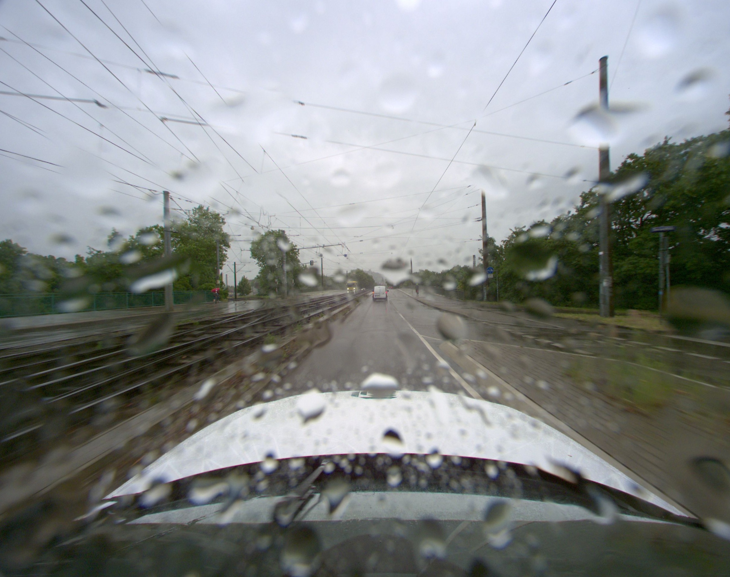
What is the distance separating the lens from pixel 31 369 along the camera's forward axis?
5.17 m

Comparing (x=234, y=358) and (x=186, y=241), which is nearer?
(x=234, y=358)

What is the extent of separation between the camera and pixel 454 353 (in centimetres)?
604

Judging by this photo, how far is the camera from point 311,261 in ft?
148

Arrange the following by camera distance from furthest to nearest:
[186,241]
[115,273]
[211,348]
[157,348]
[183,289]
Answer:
[186,241], [183,289], [115,273], [157,348], [211,348]

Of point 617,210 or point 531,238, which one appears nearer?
point 531,238

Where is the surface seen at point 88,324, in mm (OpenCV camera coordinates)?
(-13116, 1747, 12723)

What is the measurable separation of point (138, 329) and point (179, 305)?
808 inches

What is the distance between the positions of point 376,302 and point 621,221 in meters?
21.6

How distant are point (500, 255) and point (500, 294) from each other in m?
6.36

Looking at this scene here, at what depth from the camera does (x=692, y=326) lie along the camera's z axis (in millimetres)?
9443

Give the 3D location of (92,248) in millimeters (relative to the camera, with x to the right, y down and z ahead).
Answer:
(-24372, -3290, 23971)

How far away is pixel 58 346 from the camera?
732cm

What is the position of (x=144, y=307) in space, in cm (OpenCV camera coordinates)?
(-1944, 176, 2353)

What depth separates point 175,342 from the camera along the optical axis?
7965 mm

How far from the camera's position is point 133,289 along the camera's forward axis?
23824 millimetres

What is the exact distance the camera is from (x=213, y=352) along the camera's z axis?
6.70 meters

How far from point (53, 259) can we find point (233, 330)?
7959 centimetres

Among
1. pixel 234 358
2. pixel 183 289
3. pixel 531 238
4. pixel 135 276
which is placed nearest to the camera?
pixel 234 358

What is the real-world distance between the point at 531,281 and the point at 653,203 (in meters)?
8.03

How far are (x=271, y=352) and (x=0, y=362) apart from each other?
5.45 metres

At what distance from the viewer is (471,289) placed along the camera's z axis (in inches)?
1064

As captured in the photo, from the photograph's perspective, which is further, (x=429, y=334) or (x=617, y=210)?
(x=617, y=210)
